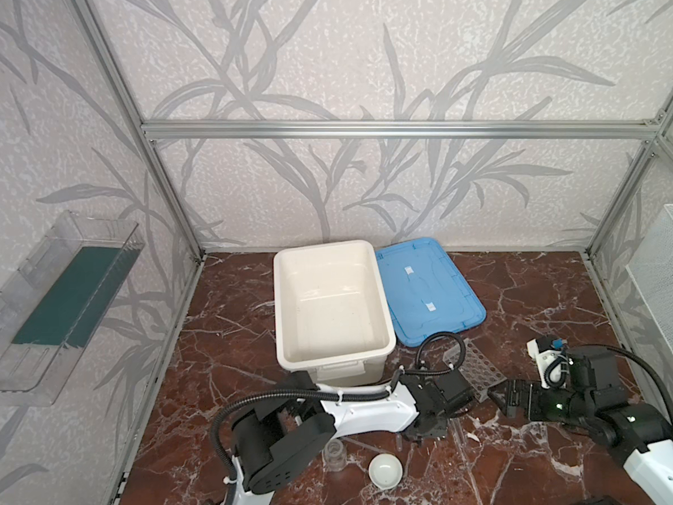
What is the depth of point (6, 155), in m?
0.64
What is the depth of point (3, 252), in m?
0.64
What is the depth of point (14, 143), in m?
0.66
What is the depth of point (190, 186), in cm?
110.5
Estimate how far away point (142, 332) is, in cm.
100.7
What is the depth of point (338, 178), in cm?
110.0
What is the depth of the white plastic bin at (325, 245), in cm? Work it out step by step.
Opposite edges: (276, 249), (374, 241)
Actual size: about 23.3 cm
Apparent size = sqrt((374 - 276)^2 + (249 - 241)^2) = 98 px
Focal length: about 420 px
Depth = focal length * actual size / apparent size = 420 * 23.3 / 98 = 99.9 cm
